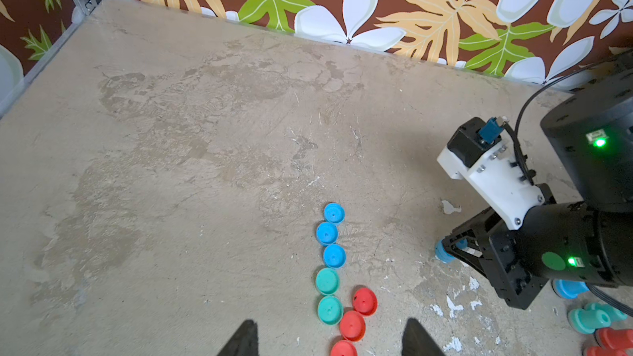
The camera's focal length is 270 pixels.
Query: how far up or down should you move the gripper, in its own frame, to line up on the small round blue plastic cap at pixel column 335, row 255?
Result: down: 4.7 in
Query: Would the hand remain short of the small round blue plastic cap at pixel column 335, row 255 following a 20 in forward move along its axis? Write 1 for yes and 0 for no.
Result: 0
